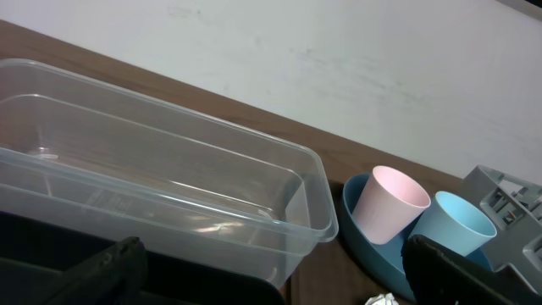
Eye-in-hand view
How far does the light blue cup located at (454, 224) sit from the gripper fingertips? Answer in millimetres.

The gap between the jaw tips and the light blue cup located at (454, 224) is about 309mm.

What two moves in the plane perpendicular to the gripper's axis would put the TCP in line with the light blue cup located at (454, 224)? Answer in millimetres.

To center the light blue cup located at (454, 224) on the tool axis, the gripper moves 210mm to the right and 141mm down.

